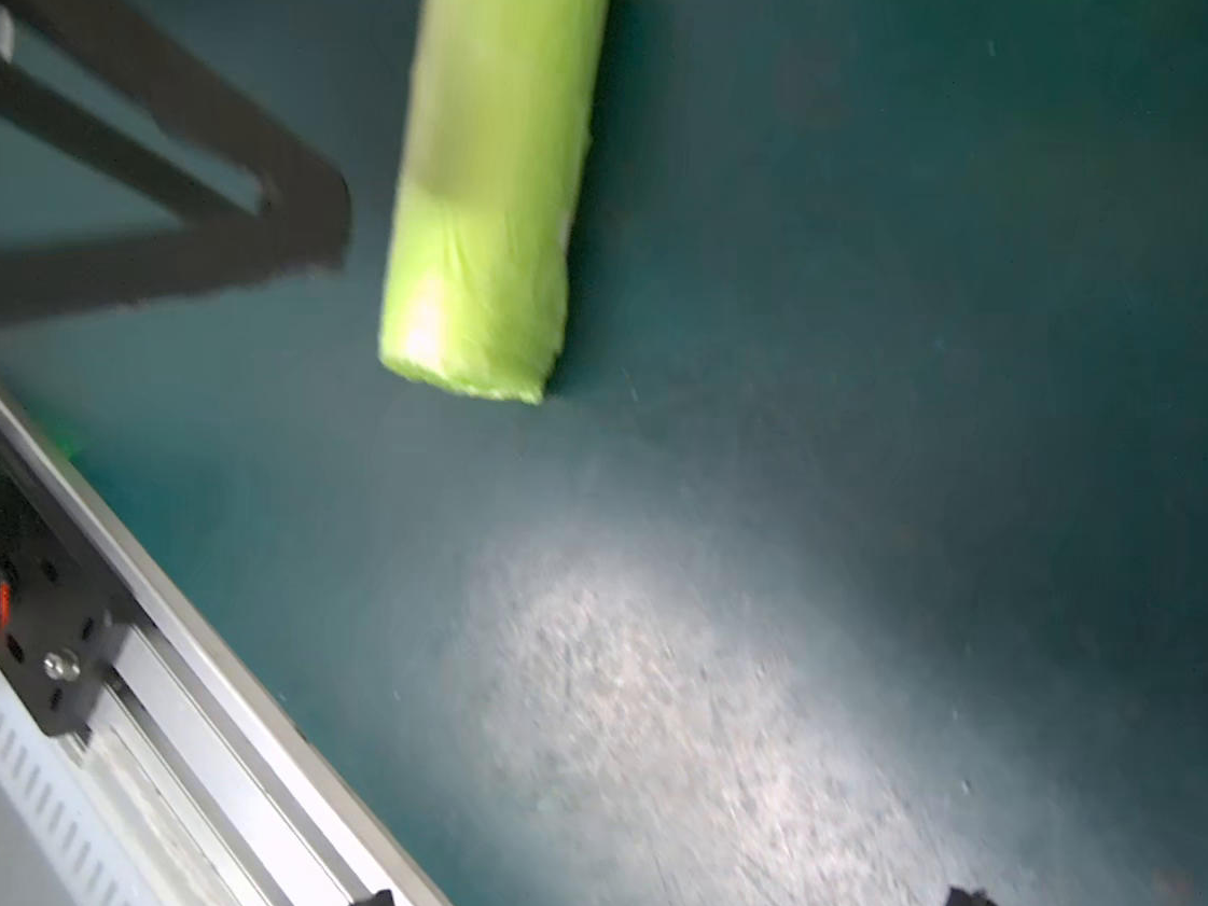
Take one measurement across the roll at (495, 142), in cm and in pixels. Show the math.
Physical size ~ 5.0 cm
Edges: (406, 130), (586, 155)
Apparent size = sqrt((586 - 406)**2 + (155 - 130)**2) = 182 px
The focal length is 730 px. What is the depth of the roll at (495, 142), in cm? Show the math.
Distance = focal length * physical size / apparent size = 730 * 5.0 / 182 = 20.1 cm
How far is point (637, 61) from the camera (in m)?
0.23
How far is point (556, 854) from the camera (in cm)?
22.9
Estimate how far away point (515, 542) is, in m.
0.24
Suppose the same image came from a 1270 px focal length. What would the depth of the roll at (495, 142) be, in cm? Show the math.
Distance = focal length * physical size / apparent size = 1270 * 5.0 / 182 = 34.9 cm
